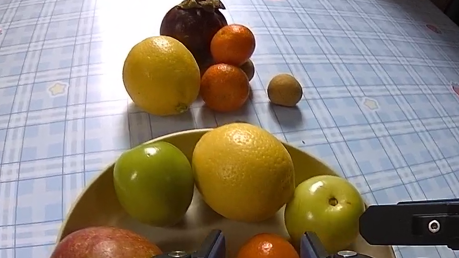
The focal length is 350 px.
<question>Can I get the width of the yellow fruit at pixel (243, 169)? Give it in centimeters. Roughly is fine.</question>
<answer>5</answer>
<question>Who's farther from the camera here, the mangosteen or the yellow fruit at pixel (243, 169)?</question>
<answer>mangosteen</answer>
